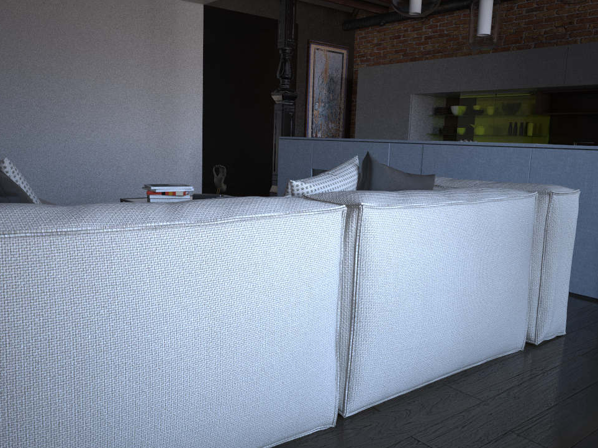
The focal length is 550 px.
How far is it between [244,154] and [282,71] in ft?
12.3

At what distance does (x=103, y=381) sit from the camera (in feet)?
3.57

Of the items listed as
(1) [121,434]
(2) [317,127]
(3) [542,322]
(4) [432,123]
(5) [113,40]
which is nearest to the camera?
(1) [121,434]

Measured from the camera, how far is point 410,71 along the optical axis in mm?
6765

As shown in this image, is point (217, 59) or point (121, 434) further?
point (217, 59)

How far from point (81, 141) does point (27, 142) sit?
554 mm

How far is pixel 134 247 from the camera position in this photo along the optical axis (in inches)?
44.9

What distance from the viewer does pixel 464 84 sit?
6197mm

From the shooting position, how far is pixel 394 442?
1.53 m

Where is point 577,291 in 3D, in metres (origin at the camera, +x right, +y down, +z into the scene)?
(1.57, 0.38, 3.11)

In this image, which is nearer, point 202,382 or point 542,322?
point 202,382

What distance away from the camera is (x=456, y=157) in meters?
3.66

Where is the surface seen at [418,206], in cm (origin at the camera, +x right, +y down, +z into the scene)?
(38, -6, 173)

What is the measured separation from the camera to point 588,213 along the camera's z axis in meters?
3.04

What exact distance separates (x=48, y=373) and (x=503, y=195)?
65.8 inches

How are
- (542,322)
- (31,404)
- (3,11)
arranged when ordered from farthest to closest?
(3,11) > (542,322) > (31,404)

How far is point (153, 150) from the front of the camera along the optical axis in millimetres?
6612

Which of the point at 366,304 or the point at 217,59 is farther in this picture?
the point at 217,59

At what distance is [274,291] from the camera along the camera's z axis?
4.43ft

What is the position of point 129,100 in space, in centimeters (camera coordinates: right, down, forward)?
(-196, -143, 635)

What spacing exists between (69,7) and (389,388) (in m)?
5.64

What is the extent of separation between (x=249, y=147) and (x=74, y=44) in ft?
11.3

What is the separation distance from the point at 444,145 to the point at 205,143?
679 centimetres
